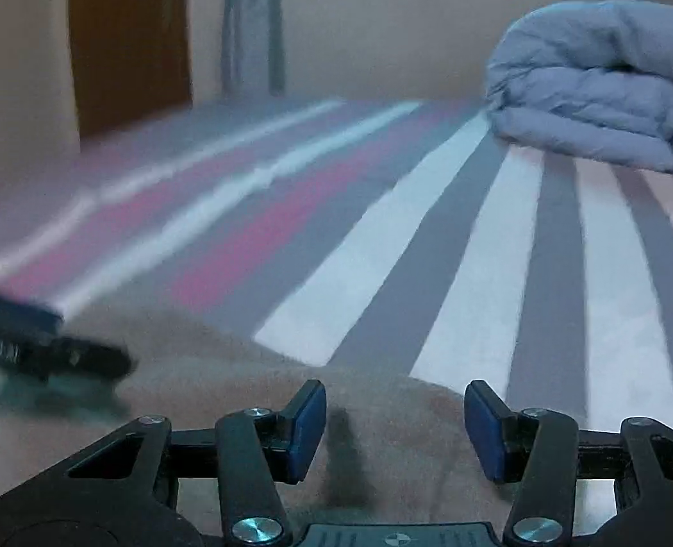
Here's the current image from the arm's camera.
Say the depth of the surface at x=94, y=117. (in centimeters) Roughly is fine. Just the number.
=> 214
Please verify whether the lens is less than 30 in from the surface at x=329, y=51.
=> no
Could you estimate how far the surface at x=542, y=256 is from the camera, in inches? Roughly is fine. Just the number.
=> 13
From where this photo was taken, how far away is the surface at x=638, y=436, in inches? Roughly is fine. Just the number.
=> 3
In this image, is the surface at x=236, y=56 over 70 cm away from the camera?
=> yes
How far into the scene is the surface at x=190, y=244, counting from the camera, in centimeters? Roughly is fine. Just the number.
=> 39
